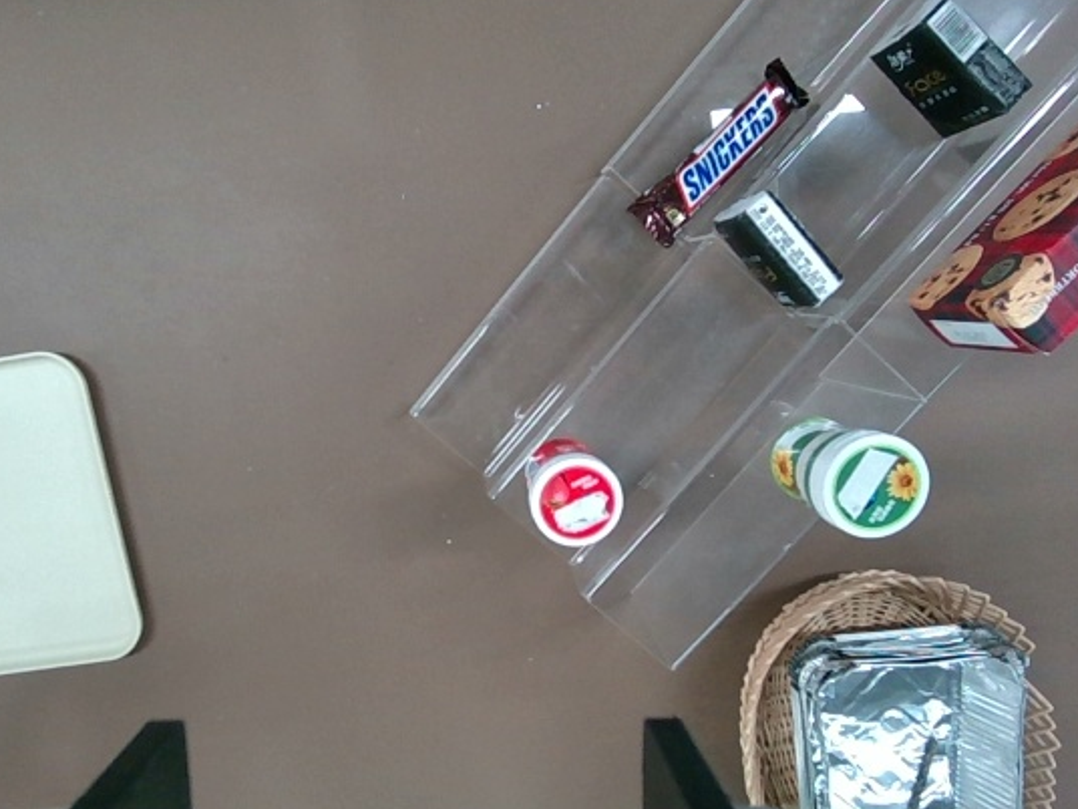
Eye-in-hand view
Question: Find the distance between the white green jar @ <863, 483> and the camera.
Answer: 39 centimeters

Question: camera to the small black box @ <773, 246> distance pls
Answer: 43 centimeters

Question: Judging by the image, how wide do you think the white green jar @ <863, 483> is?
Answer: 5 centimeters

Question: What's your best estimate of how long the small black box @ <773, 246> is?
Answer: 7 centimeters

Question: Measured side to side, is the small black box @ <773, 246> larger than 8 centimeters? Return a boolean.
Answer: false

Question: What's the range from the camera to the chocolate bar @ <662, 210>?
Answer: 51 centimeters

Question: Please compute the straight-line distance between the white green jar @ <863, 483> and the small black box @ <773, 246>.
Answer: 14 centimeters

